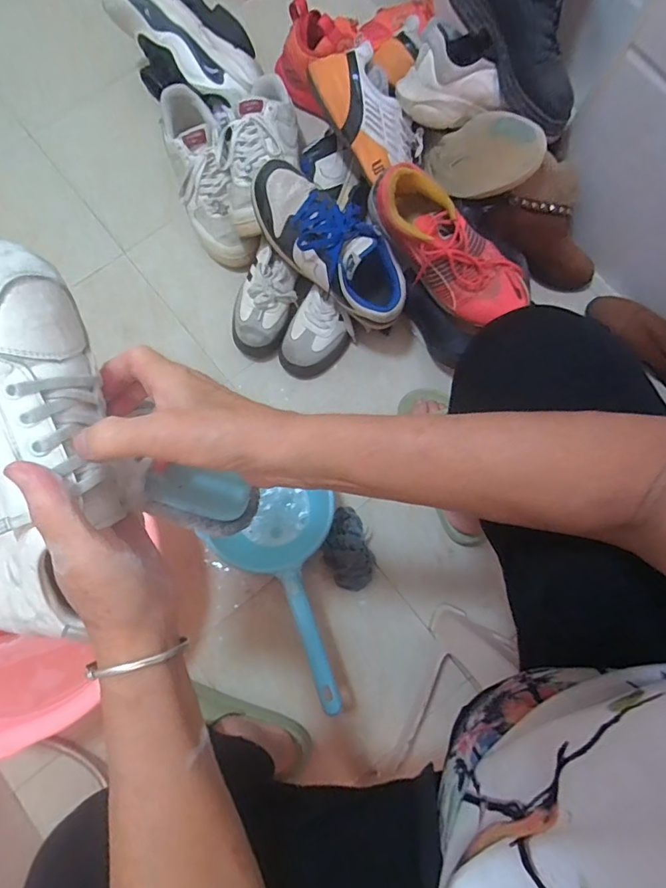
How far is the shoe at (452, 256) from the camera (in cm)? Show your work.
Opposite edges: (380, 175), (515, 310)
Real span across the line of sight ≈ 27.6 cm
Apparent span = √((515 − 380)² + (310 − 175)²) = 191 px
Focal length ≈ 480 px
Depth = focal length × real span / apparent span = 480 × 27.6 / 191 = 69.4 cm
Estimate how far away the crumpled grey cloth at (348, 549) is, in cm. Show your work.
Opposite edges: (336, 508), (364, 588)
Real span across the line of sight ≈ 13.0 cm
Apparent span = √((364 − 336)² + (588 − 508)²) = 85 px
Depth = focal length × real span / apparent span = 480 × 13.0 / 85 = 73.4 cm
